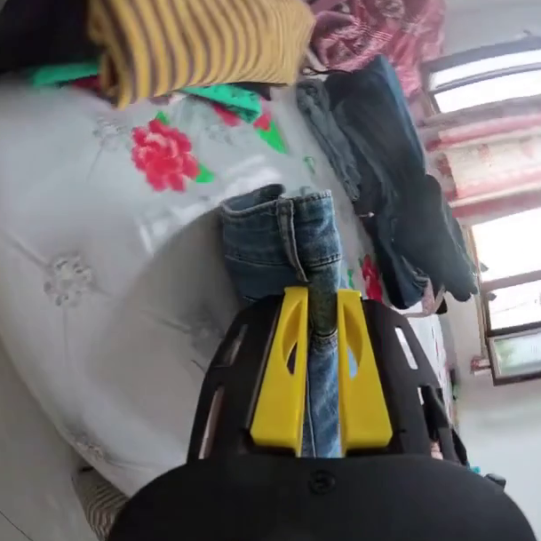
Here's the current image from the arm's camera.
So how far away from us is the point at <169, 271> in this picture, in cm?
22.1 centimeters

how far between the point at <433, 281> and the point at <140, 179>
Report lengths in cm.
73.9 centimeters

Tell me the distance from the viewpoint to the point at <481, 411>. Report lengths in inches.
69.1 inches

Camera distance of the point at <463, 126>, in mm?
1324 millimeters

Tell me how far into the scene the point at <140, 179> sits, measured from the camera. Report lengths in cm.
21.5 centimeters

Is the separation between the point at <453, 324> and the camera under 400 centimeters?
yes

